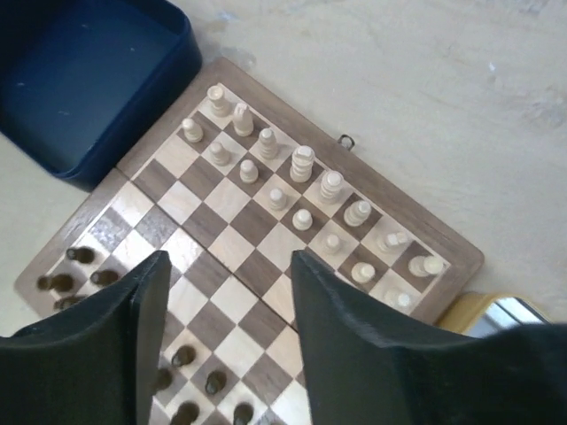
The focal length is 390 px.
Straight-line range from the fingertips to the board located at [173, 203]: 19.9 cm.
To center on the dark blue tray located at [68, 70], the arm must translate left.
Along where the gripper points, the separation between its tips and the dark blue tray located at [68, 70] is 29.3 cm.
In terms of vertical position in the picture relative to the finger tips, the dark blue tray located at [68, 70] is further up.
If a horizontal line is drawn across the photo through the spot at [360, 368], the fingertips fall above it.
